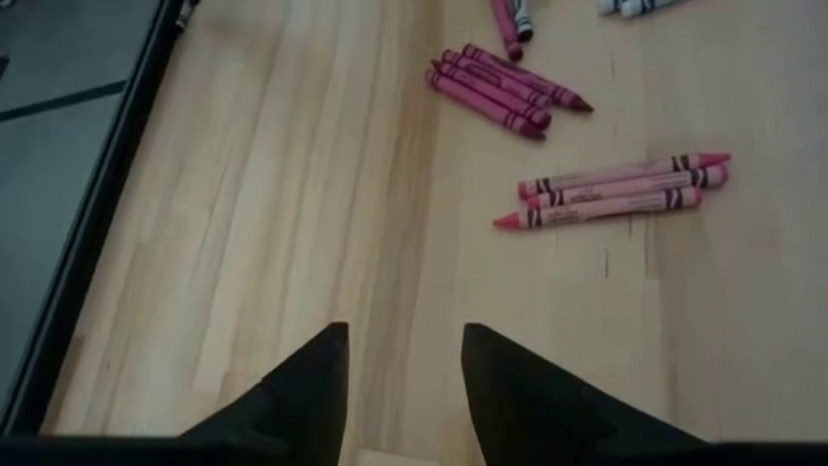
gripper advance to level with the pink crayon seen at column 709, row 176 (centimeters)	11.4
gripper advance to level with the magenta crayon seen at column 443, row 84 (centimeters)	21.6
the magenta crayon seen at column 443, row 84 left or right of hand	right
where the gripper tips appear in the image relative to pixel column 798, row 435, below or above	above
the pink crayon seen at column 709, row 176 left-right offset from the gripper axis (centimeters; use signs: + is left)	-14.4
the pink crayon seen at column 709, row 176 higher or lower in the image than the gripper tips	higher
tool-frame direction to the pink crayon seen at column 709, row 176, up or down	up
